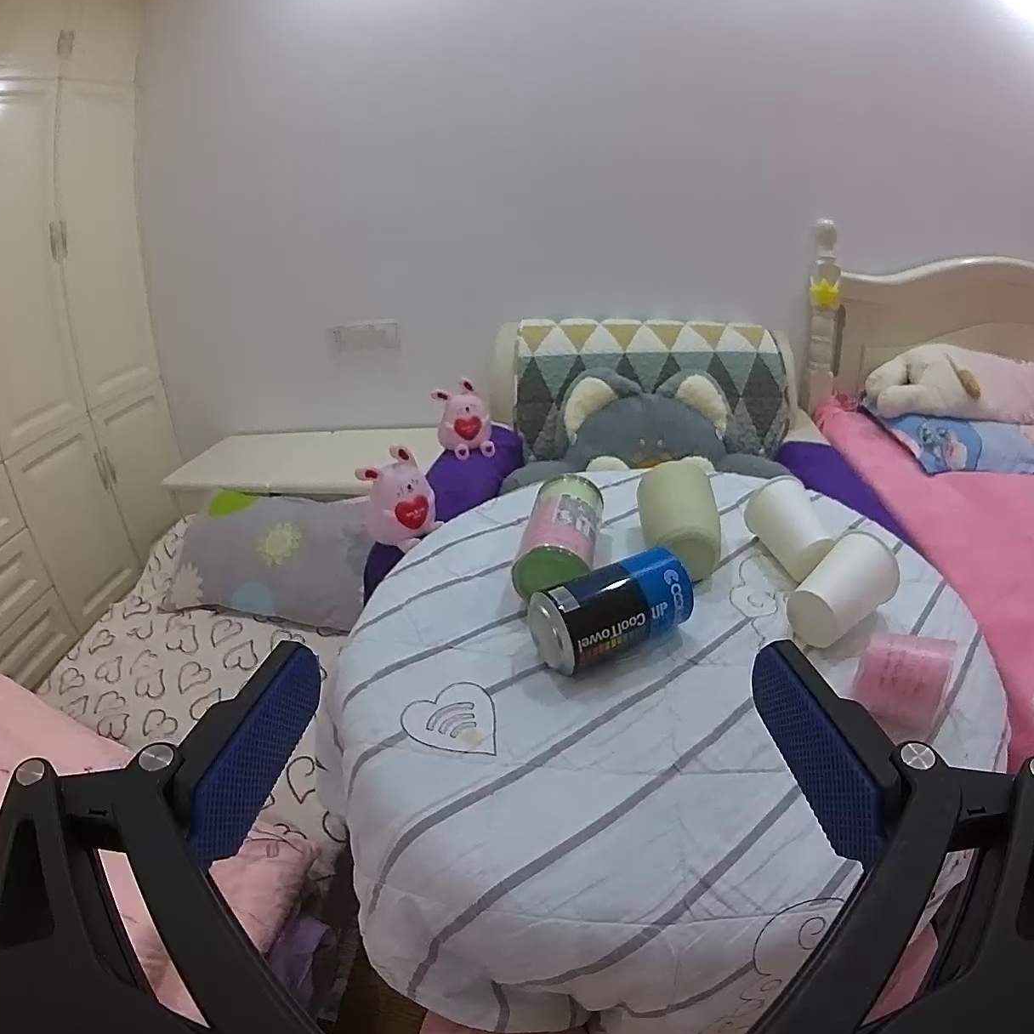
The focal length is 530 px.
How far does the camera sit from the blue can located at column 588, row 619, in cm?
About 33.6cm
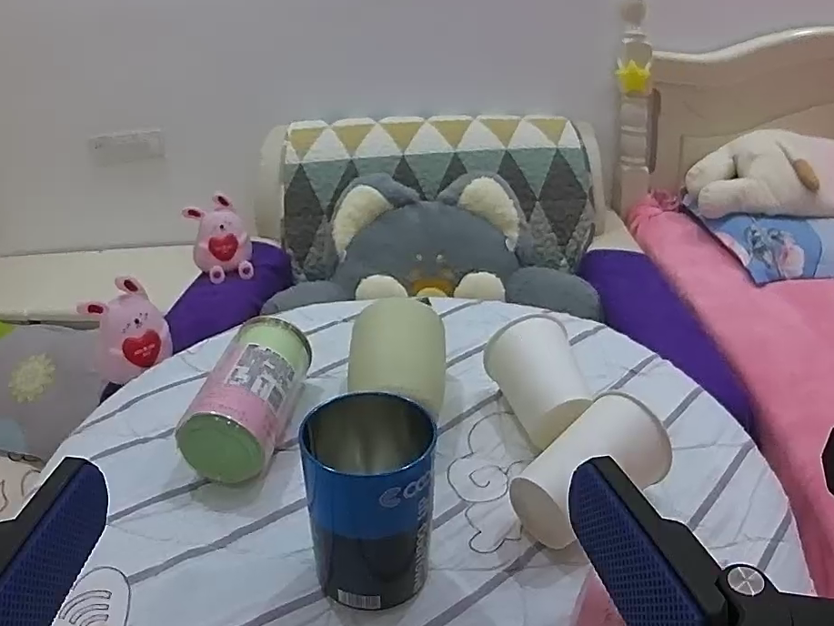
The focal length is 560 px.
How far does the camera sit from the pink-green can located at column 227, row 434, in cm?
About 34.7cm
